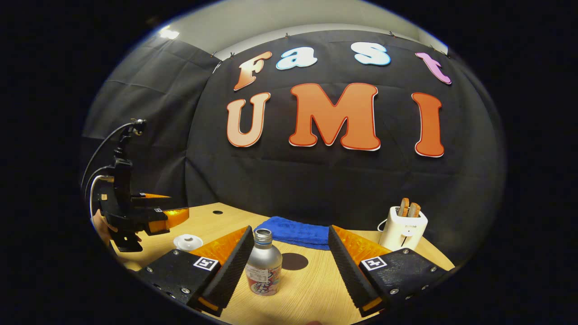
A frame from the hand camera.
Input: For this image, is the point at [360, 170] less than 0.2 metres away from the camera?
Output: No
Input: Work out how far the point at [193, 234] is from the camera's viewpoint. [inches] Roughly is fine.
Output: 15 inches
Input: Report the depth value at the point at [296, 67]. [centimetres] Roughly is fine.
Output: 57 centimetres
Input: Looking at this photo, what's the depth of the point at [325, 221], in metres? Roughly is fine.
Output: 0.55 metres
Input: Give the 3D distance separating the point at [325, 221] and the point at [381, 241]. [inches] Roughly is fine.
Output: 10 inches
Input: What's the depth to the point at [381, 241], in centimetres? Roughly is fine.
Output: 35 centimetres
